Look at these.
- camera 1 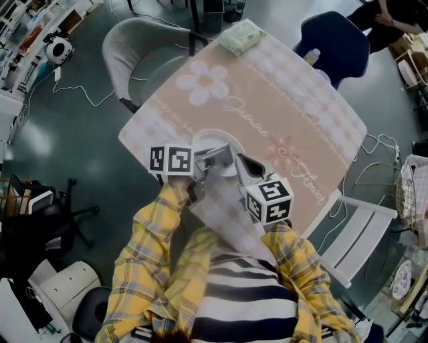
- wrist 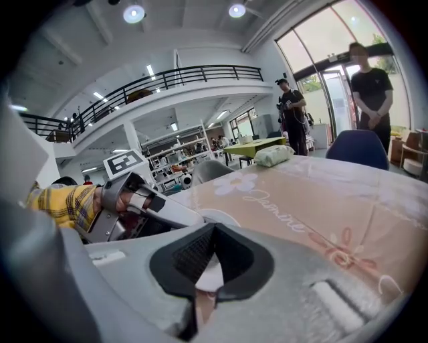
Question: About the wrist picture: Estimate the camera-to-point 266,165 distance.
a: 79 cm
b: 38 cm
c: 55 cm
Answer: b

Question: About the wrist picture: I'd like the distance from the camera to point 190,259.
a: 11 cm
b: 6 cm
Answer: b

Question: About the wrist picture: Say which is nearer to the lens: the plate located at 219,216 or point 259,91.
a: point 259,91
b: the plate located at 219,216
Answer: b

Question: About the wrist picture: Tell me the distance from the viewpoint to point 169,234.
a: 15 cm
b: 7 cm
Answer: b

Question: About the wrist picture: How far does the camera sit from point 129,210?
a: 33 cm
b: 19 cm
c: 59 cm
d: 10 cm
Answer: d

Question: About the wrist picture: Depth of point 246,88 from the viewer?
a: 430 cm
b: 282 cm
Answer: b

